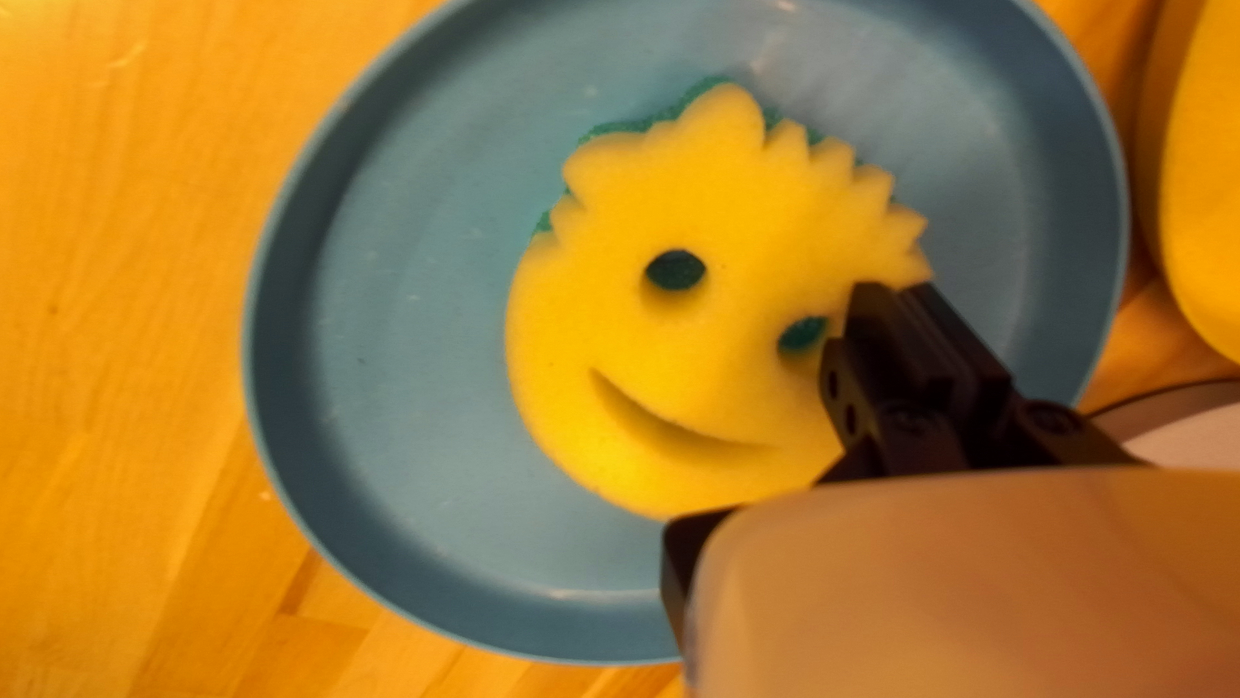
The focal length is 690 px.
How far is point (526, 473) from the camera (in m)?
0.231
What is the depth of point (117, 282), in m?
0.174
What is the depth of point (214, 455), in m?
0.208
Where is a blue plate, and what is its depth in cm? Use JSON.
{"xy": [433, 503], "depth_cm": 23.0}
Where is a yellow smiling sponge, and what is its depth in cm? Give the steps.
Location: (721, 226)
Opposite edges: (604, 498), (796, 123)
Size in pixels = √((796 − 604)² + (498 − 123)²) = 421 px
Real size ≈ 9.7 cm
Distance = focal length × real size / size in pixels = 690 × 9.7 / 421 = 15.9 cm
